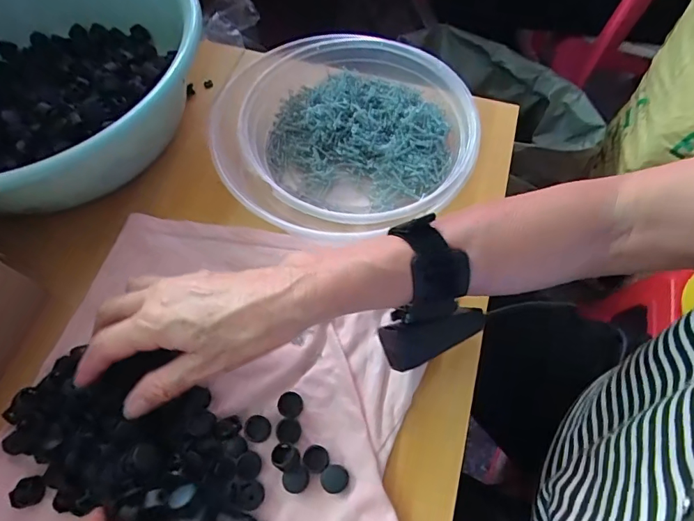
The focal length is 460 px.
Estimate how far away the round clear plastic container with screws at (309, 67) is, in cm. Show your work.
Edge pixels: (208, 137), (481, 137)
Real size ≈ 24.4 cm
Apparent size = 481 - 208 = 273 px
Depth = focal length · real size / apparent size = 460 · 24.4 / 273 = 41.1 cm
